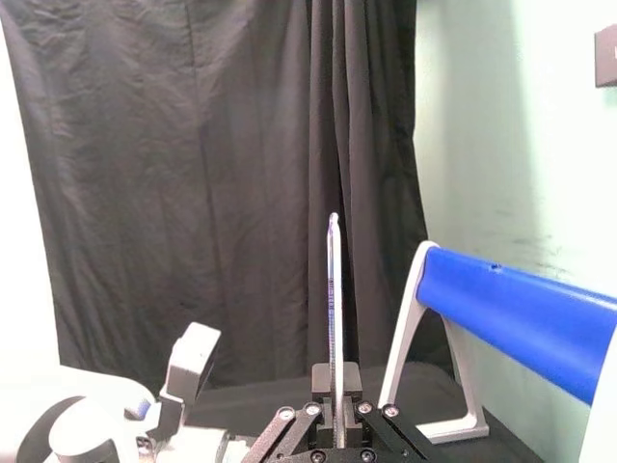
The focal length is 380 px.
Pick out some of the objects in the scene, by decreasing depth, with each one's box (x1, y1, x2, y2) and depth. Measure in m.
1. black curtain: [0, 0, 426, 391], 1.239 m
2. blue and white stand: [378, 241, 617, 461], 0.262 m

